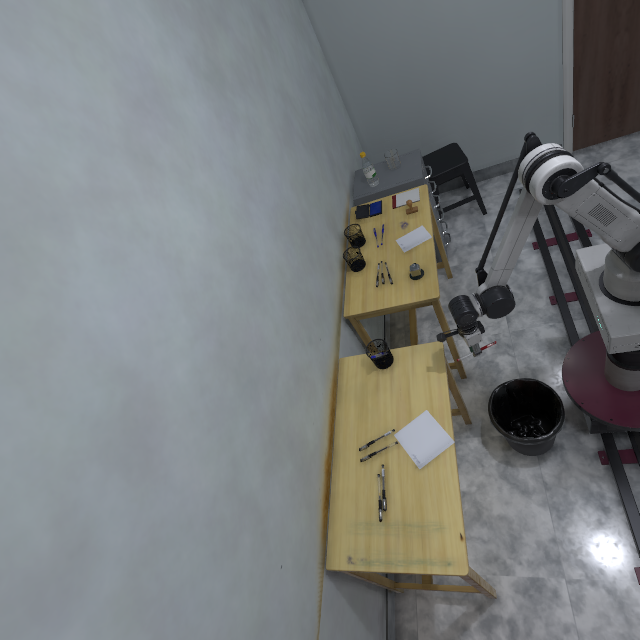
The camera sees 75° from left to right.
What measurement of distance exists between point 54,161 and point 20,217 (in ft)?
0.462

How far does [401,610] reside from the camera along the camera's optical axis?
1821mm

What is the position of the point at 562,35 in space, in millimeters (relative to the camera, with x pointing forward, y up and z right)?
(2390, 1634, 1393)

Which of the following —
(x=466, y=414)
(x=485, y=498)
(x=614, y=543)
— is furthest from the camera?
(x=466, y=414)

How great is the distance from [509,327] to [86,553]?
2.274 m

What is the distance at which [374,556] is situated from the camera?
129.9 centimetres

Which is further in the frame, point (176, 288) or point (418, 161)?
point (418, 161)

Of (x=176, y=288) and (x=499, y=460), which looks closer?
(x=176, y=288)

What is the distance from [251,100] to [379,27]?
4.674 feet

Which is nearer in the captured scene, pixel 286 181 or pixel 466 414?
pixel 286 181

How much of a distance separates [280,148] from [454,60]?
5.194 ft

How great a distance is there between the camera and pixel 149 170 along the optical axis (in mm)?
965

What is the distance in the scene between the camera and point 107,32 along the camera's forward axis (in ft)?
3.042

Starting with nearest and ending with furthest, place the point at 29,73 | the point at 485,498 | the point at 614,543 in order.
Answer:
the point at 29,73
the point at 614,543
the point at 485,498

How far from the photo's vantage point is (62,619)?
61.3 centimetres

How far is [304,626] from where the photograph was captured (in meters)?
1.184

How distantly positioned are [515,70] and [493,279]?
6.722 ft

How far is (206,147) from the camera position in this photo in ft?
3.932

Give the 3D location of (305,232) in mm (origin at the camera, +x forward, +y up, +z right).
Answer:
(1756, 369, -61)

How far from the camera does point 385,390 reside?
63.90 inches

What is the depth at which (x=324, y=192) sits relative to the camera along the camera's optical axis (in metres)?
2.084

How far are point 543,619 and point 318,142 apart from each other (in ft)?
7.597

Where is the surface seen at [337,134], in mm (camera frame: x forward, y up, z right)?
(2516, 1122, 106)
